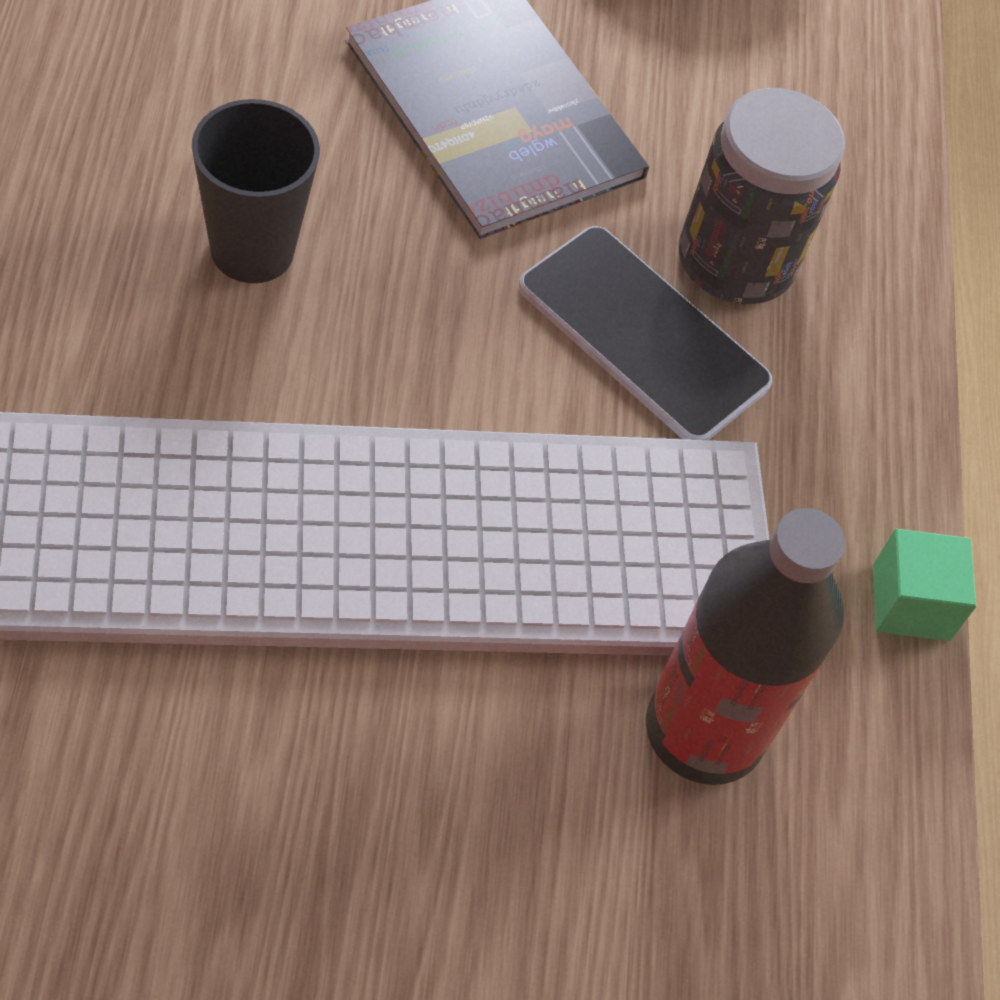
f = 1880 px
How far back from the lens is the jar at 761,195? A rough figure will do. Reply in plain English. The estimated depth of the jar at 761,195 from the camera is 1038 mm.
distance from the cup at 254,163 to the keyboard at 362,534? A rough figure will do. Reply in plain English. The cup at 254,163 and the keyboard at 362,534 sit about 235 mm from each other.
Could you estimate how far the keyboard at 362,534 is from the camera? A rough figure will do. Reply in plain English. In camera coordinates, the keyboard at 362,534 has a depth of 987 mm.
Check: the spot at 746,606 nearer than 500 mm to camera? Reply YES or NO. NO
The jar at 761,195 from the cube at 923,585, distance? A rough figure will do. Reply in plain English. Measured point to point, the jar at 761,195 and the cube at 923,585 are 232 mm apart.
700 mm: is the cup at 254,163 farther than that from the camera? Reply YES or NO. YES
Of the two, the spot at 404,5 and the spot at 292,743, which one is farther back? Reply in plain English. Of the spot at 404,5 and the spot at 292,743, the camera is farther from the spot at 404,5.
